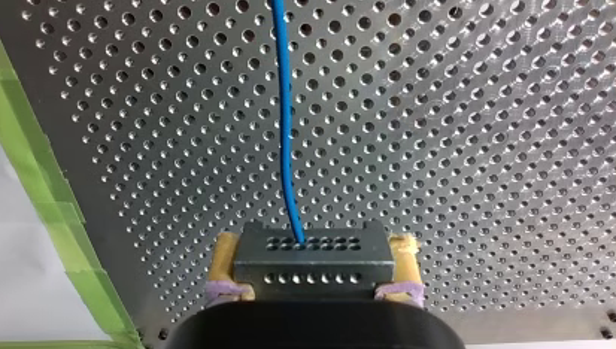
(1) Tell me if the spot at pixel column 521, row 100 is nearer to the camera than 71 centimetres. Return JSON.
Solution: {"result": true}
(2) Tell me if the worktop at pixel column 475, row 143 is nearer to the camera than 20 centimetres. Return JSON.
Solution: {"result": false}
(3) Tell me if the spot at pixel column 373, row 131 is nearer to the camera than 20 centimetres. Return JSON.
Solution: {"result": false}
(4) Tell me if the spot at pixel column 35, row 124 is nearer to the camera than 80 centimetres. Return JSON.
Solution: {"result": true}
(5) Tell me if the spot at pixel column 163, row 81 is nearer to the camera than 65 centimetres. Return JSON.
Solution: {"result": true}
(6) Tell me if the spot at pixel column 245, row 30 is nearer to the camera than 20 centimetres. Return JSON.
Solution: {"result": false}
